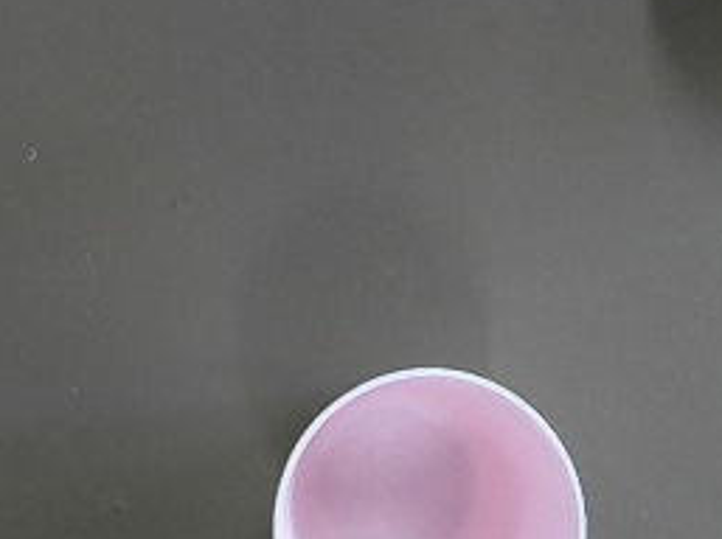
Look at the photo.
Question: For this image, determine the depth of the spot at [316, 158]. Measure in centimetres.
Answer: 41.0 cm.

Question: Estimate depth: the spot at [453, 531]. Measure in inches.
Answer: 16.0 in.

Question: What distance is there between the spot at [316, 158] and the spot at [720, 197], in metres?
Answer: 0.129 m.

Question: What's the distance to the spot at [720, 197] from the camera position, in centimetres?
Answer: 42.1 cm.

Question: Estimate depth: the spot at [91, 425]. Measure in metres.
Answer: 0.402 m.

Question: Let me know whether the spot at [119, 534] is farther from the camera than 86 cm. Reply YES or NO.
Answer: NO.

